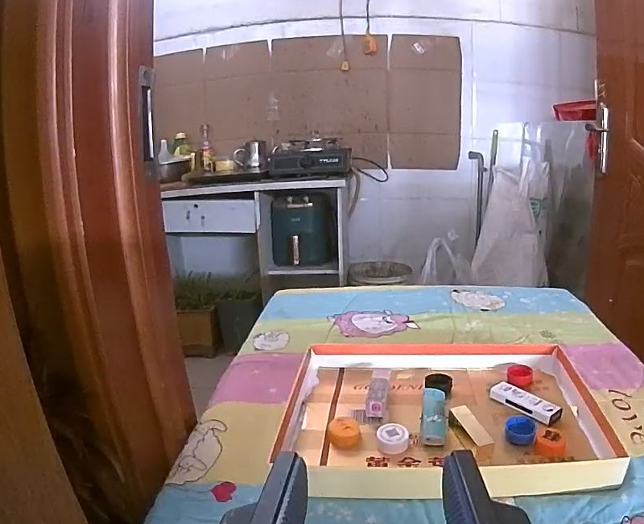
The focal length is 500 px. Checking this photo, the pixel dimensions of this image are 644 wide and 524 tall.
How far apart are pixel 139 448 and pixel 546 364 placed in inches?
17.79

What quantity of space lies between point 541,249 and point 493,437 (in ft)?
4.524

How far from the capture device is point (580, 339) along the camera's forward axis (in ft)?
2.051

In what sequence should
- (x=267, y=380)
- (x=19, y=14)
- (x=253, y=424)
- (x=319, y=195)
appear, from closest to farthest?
1. (x=19, y=14)
2. (x=253, y=424)
3. (x=267, y=380)
4. (x=319, y=195)

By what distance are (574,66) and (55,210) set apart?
2473mm

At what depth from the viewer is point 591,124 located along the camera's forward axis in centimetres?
110.5

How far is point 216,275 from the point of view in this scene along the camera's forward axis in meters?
2.297

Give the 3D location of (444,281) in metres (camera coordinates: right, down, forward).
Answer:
(0.399, 0.061, 1.582)

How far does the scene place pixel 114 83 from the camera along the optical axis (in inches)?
13.73

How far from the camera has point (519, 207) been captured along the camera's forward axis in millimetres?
1554

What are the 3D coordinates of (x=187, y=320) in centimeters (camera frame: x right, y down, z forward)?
(-59.0, 24.2, 210.7)

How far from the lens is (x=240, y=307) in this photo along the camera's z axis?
2.126m

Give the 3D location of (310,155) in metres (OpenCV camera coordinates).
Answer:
(-0.049, -0.408, 1.865)

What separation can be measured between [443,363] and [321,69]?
2004mm

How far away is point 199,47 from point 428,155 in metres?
1.269

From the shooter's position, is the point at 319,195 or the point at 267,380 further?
the point at 319,195

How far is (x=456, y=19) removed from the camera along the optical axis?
6.975 ft

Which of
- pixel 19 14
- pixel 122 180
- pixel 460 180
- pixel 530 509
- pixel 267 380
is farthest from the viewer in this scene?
pixel 460 180

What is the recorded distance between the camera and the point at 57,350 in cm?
33.3

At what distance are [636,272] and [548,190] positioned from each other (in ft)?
2.463

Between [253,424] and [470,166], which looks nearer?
[253,424]

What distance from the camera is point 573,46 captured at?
2077mm

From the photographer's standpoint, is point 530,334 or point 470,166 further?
point 470,166
